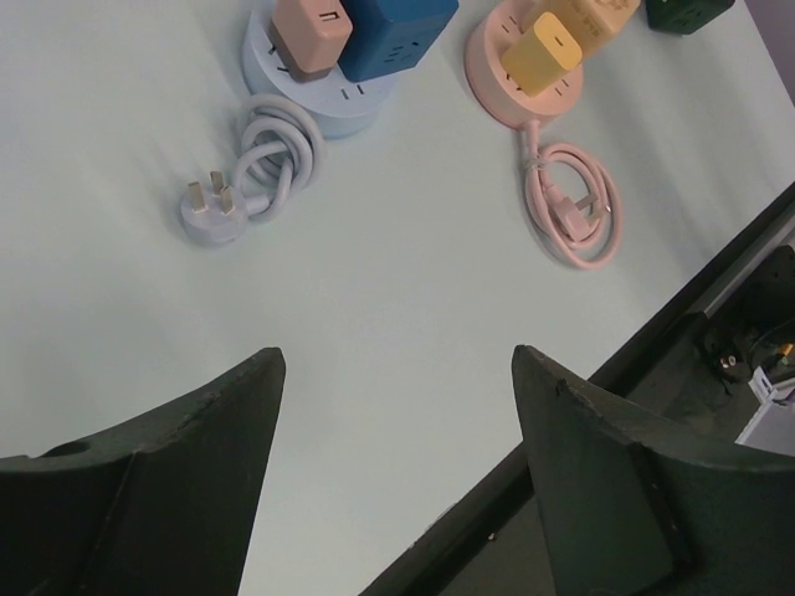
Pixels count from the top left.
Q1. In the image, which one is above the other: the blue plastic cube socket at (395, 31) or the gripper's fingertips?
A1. The blue plastic cube socket at (395, 31).

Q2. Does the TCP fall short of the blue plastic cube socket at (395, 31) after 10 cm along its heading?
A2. Yep.

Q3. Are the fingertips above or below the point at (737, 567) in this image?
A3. Above.

